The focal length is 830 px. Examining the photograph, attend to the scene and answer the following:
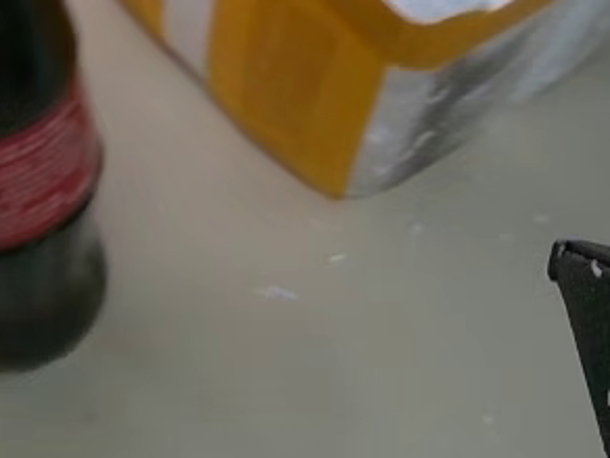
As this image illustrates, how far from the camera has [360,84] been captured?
0.693ft

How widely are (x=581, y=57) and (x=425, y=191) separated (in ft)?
0.283

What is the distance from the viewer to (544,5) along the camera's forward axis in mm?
219

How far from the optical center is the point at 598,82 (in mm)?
324

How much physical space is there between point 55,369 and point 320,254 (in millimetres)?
90

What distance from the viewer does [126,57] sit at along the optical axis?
28.8cm

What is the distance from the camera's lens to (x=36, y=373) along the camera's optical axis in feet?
0.747

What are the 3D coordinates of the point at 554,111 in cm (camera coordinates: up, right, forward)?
(4.3, 9.0, 31.2)

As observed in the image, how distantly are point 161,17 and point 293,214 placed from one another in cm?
8.0

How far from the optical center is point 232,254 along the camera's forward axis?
0.259 m

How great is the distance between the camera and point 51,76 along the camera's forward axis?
0.154 metres

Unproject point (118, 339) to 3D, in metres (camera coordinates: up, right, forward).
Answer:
(-0.033, -0.055, 0.237)

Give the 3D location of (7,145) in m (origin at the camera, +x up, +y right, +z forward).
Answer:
(0.016, -0.057, 0.153)

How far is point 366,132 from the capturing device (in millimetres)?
231

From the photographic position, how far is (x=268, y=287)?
256 mm

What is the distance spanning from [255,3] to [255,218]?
0.073m
